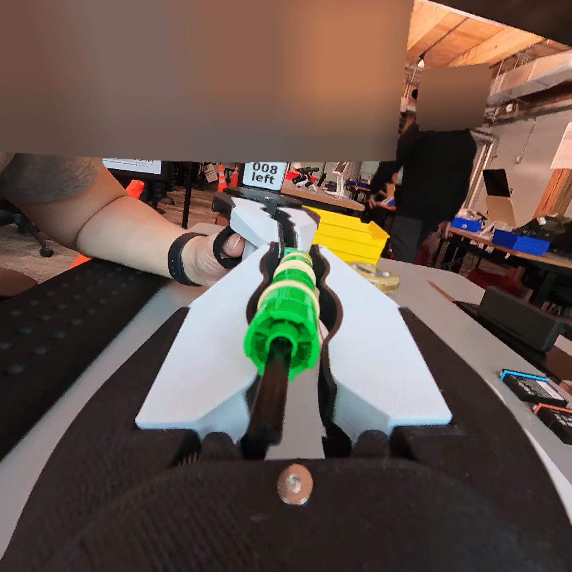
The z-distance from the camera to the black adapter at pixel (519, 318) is 0.48 meters.
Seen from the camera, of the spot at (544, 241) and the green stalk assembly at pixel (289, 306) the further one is the spot at (544, 241).
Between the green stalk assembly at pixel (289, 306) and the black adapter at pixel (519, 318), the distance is 0.56 meters.
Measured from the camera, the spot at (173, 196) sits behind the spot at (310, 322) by 4.71 meters.
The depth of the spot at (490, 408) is 0.07 meters.
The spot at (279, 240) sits 0.17 meters from the camera.
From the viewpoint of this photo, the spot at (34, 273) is 1.77 meters away.
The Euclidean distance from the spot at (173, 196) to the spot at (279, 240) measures 5.12 meters.
